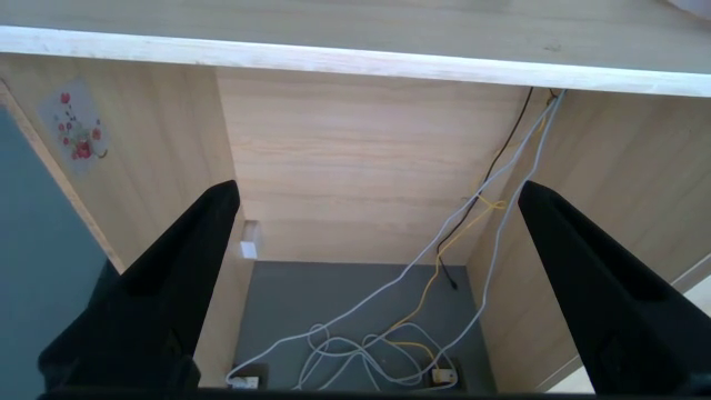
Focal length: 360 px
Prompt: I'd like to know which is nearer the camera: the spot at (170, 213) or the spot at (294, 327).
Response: spot at (170, 213)

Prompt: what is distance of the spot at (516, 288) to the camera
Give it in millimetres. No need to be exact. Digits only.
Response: 992

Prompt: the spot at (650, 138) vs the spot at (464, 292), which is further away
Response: spot at (464, 292)

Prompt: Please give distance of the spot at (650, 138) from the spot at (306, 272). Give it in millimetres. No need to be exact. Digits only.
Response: 964

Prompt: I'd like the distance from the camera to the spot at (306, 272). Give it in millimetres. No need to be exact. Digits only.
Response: 1246

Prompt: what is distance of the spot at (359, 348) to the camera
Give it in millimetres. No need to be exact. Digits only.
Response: 1106

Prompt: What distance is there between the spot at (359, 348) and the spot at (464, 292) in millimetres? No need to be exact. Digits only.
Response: 400

